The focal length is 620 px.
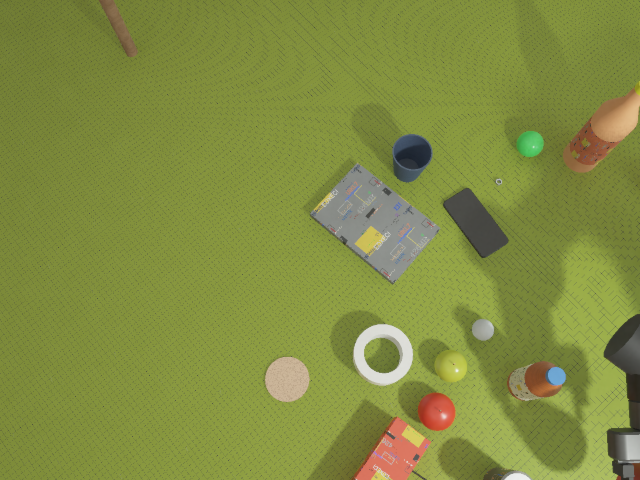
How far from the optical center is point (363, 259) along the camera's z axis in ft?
4.28

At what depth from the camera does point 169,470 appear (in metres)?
1.19

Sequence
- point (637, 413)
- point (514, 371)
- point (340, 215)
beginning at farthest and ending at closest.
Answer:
point (340, 215) > point (514, 371) > point (637, 413)

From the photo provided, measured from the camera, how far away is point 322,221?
1.32 meters

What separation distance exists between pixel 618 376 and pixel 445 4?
932 millimetres

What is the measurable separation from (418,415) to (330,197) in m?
0.48

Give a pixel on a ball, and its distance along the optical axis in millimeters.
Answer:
[530, 143], 1335 millimeters

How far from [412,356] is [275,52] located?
2.535 ft

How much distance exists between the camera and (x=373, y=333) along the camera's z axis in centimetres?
121.8

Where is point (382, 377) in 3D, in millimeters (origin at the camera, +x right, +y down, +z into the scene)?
(120, 264, 1193)

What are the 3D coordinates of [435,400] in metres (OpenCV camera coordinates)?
(0.217, 0.302, 1.168)

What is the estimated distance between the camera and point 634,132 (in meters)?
1.40

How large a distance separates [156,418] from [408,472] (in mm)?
495

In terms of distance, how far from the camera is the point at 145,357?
1.25 m

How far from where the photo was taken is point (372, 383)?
123.0 centimetres

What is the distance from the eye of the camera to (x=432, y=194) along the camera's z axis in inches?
53.44

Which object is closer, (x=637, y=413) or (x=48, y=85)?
(x=637, y=413)

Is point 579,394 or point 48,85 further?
point 48,85
